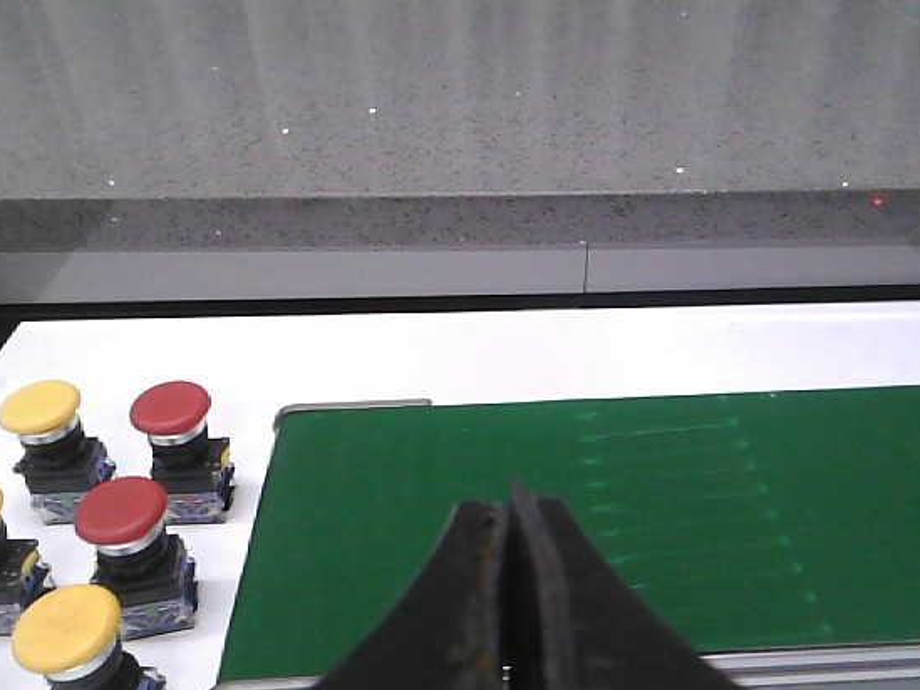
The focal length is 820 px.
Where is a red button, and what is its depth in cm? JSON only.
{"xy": [121, 509], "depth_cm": 35.7}
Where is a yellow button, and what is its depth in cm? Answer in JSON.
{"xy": [72, 623], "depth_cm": 31.2}
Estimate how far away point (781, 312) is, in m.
0.607
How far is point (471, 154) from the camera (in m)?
0.601
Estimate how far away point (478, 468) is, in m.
0.387
